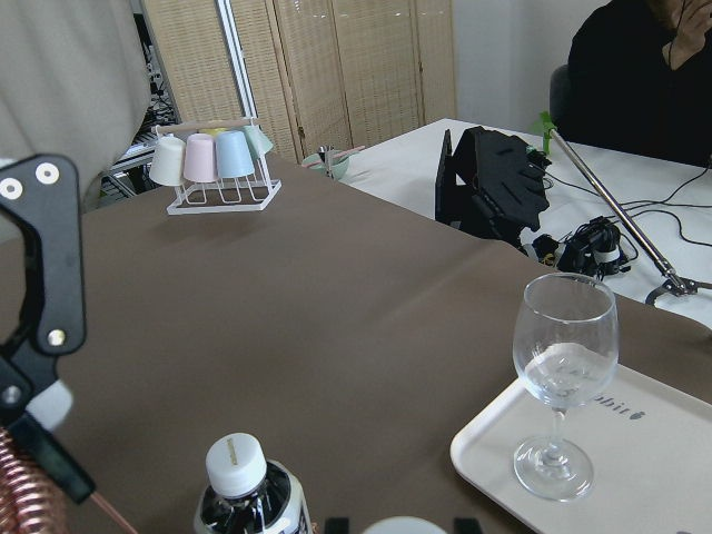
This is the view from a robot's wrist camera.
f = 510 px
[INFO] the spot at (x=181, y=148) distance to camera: 3.4 ft
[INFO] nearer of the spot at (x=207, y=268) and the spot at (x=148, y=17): the spot at (x=207, y=268)
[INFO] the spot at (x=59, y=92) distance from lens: 5.1 ft
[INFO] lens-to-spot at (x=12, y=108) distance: 5.0 ft
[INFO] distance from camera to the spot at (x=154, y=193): 4.2 ft
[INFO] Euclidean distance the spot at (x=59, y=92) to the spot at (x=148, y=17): 1.2 ft
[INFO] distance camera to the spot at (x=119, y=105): 5.6 ft
